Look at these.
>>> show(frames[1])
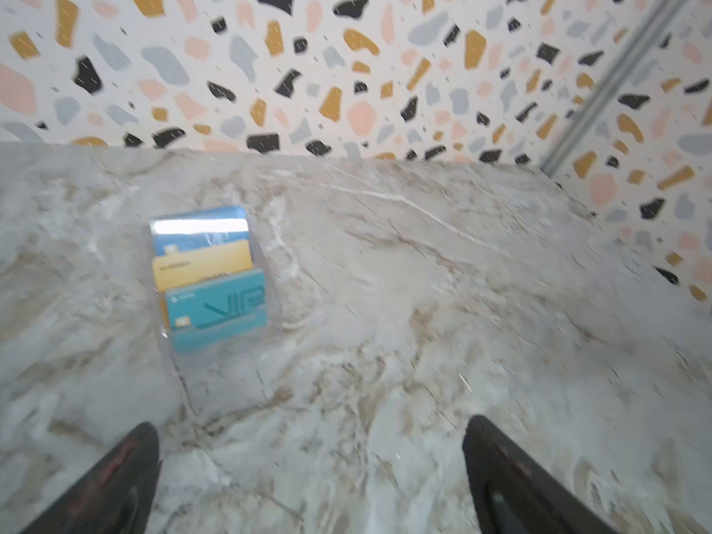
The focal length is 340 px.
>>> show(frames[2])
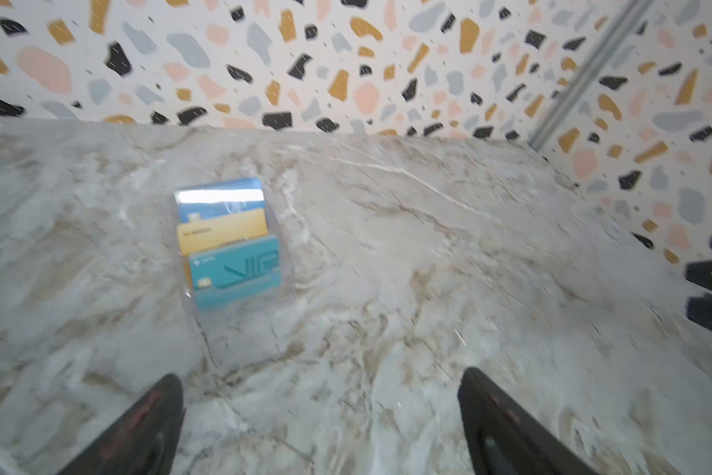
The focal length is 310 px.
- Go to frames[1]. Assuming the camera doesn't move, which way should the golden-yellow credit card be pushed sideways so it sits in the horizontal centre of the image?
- Right
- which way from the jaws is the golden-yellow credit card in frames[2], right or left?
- Left
